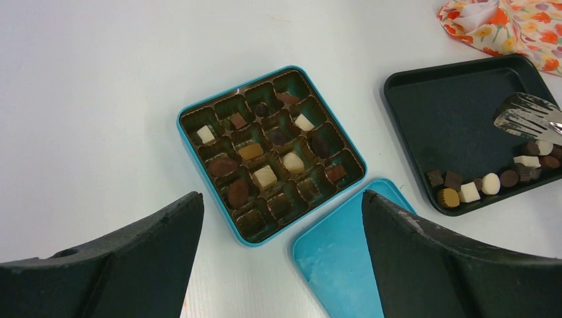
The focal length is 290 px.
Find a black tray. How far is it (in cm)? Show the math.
Location: (445, 97)
Edge pixels: (457, 64), (505, 198)
Size in the image = sqrt((505 - 457)**2 + (198 - 64)**2) = 142 px
Physical size ~ 24.2 cm
Depth = focal length * physical size / size in the image = 290 * 24.2 / 142 = 49.4 cm
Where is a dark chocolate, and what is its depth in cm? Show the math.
Location: (238, 191)
Edge pixels: (238, 179), (238, 207)
Size in the image = 207 - 179 = 28 px
Physical size ~ 3.5 cm
Depth = focal length * physical size / size in the image = 290 * 3.5 / 28 = 36.2 cm
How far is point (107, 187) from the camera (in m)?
0.344
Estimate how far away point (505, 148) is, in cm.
49.4
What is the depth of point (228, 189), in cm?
35.4
